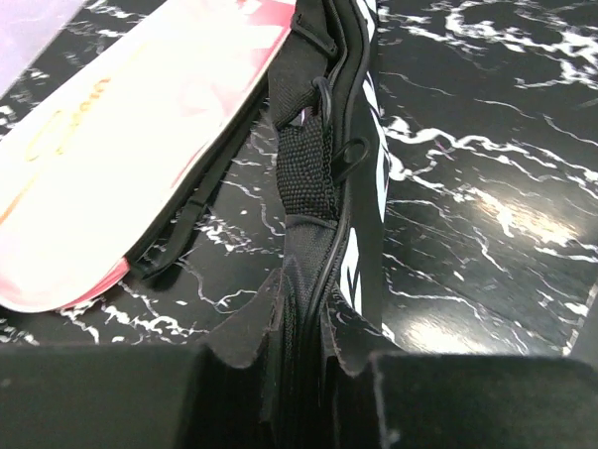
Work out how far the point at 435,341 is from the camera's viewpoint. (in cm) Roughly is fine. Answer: approximately 30 centimetres
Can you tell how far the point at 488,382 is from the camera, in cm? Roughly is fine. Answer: approximately 3 centimetres
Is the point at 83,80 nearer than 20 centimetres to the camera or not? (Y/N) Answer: N
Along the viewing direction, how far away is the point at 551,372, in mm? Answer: approximately 32 millimetres
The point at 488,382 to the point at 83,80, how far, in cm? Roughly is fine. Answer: approximately 54 centimetres
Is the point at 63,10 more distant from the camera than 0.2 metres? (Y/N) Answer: Y
